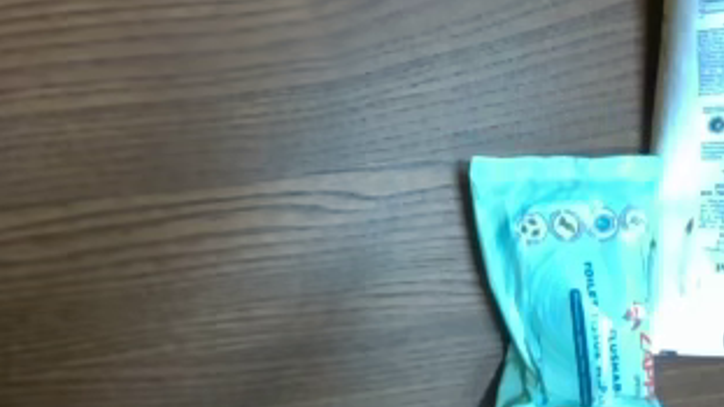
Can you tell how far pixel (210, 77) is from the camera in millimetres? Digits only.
332
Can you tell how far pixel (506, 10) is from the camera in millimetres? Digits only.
347
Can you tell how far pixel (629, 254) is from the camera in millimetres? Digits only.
320
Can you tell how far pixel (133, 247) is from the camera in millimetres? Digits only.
326
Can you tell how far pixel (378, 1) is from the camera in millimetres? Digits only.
341
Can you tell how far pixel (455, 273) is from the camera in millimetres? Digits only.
340
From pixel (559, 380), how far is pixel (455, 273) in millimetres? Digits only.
64
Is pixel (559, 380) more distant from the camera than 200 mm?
yes
